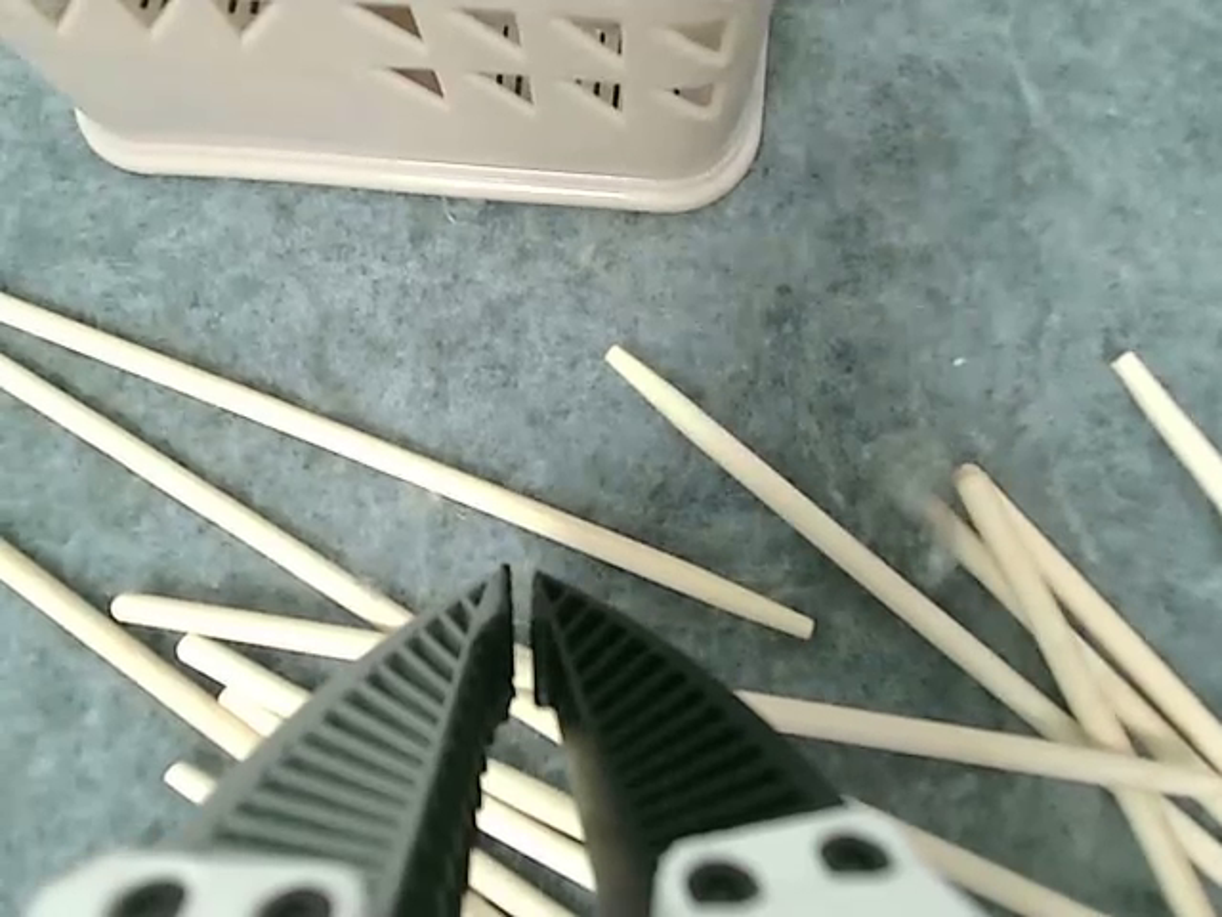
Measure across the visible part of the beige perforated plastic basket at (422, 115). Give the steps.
Physical size ≈ 13.4 cm
Edge pixels: (75, 106), (762, 106)
Size in the image = 762 - 75 = 687 px
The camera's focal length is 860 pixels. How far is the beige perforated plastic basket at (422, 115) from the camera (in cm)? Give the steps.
Distance from the camera = focal length × physical size / size in the image = 860 × 13.4 / 687 = 16.8 cm
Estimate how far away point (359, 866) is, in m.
0.076
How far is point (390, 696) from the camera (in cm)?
9.9
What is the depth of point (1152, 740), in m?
0.151
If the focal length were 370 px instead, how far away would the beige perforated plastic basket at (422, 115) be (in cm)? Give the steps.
Distance from the camera = focal length × physical size / size in the image = 370 × 13.4 / 687 = 7.2 cm
